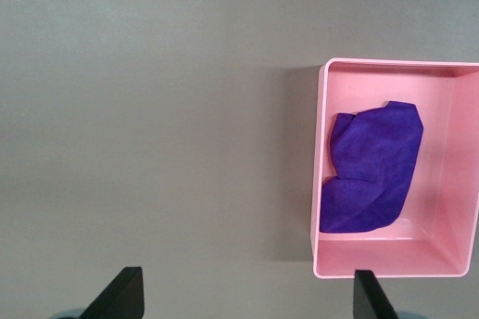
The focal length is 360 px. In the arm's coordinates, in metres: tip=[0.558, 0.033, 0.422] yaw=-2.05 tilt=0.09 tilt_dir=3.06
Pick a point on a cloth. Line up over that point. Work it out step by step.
Cloth: at (375, 142)
Spot straight below the gripper: (256, 130)
Error right in the image: about 0.187 m
Error up in the image: about -0.018 m
Image right, in the arm's axes = (cos(yaw), sin(yaw)) = (cos(-2.05), sin(-2.05)) = (-0.461, -0.887)
Image up, in the arm's axes = (-sin(yaw), cos(yaw)) = (0.887, -0.461)
Move = error right * image right + error up * image up = 0.187 * (-0.461, -0.887) + (-0.018) * (0.887, -0.461) = (-0.102, -0.158) m
Goal = tip + move = (0.558, 0.033) + (-0.102, -0.158) = (0.456, -0.125) m
Length of the move = sqrt((-0.102)^2 + (-0.158)^2) = 0.188 m
Already lined up (within 0.02 m)? 0.188 >= 0.02, so no
